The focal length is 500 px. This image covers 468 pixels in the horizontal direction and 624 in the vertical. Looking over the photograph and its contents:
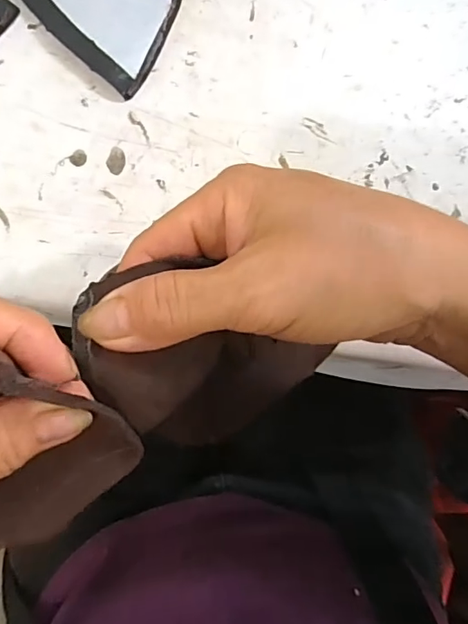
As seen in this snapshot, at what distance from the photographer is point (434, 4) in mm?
276

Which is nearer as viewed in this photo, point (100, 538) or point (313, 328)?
point (313, 328)

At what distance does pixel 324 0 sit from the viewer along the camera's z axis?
276mm

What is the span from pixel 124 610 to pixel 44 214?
0.804 ft

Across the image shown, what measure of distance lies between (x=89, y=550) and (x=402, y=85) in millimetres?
370

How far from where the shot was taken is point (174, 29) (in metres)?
0.28

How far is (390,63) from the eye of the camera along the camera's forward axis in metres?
0.27

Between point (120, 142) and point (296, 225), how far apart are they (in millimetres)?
169

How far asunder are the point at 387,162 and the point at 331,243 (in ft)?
0.53

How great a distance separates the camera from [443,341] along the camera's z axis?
0.554ft

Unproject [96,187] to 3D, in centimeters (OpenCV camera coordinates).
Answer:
(-7.6, -7.0, 27.6)

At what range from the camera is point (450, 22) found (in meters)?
0.28

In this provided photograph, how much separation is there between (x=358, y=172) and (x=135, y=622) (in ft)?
0.98

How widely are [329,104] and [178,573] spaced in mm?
305

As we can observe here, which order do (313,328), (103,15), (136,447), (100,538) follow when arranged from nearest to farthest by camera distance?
(313,328)
(136,447)
(103,15)
(100,538)

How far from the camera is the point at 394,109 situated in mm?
276

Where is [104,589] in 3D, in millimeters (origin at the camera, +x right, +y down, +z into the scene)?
(-82, 175, 350)

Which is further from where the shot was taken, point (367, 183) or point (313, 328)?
point (367, 183)

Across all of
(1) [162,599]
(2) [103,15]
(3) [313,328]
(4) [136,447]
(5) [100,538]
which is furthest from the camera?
(5) [100,538]

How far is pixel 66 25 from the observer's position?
0.27 meters

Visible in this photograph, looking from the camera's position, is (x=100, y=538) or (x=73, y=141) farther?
(x=100, y=538)

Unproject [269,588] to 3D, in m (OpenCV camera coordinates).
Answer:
(0.022, 0.165, 0.325)

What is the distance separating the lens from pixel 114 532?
1.248 ft
